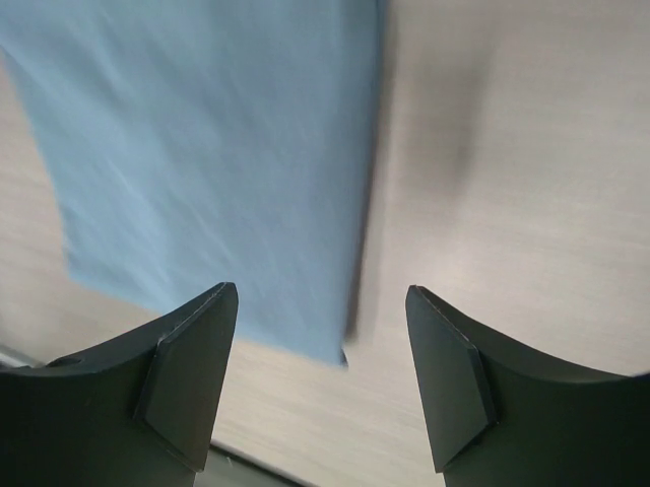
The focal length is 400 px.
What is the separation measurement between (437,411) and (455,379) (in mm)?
21

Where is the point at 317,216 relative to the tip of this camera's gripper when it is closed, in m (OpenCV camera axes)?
(-0.002, -0.032, 0.063)

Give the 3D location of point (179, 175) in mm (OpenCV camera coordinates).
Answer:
(-85, -39, 229)

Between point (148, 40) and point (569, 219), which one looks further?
point (148, 40)

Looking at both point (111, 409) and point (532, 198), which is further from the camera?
point (532, 198)

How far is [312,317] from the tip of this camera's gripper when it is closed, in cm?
8.9

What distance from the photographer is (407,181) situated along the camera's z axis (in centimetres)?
20.3

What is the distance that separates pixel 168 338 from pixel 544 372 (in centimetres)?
7.5

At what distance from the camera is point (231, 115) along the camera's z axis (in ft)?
0.69

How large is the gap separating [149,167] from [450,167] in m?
0.17

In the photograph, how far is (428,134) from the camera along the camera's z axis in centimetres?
18.9

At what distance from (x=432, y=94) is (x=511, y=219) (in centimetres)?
7.1

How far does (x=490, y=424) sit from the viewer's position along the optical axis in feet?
0.24

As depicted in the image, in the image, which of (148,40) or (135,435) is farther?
(148,40)

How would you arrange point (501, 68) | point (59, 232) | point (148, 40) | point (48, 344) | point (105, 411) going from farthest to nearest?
point (48, 344), point (59, 232), point (148, 40), point (501, 68), point (105, 411)

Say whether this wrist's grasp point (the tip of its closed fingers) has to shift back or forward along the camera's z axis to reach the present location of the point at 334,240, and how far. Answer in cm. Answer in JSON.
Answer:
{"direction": "forward", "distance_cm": 6.2}

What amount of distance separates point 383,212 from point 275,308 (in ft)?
0.29

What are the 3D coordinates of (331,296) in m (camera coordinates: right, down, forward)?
(0.003, 0.030, 0.223)

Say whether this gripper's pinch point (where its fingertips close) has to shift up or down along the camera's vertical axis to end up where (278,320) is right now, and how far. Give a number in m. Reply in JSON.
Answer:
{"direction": "down", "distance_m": 0.029}

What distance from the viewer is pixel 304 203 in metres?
0.21

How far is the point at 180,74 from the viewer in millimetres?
210

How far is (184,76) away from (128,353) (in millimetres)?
176

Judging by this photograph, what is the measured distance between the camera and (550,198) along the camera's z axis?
0.596 ft

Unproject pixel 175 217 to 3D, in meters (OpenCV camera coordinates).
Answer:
(-0.092, -0.015, 0.241)

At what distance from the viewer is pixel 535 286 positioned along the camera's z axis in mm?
203

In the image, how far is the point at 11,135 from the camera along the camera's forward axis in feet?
0.96

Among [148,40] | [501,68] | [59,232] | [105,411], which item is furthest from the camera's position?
[59,232]
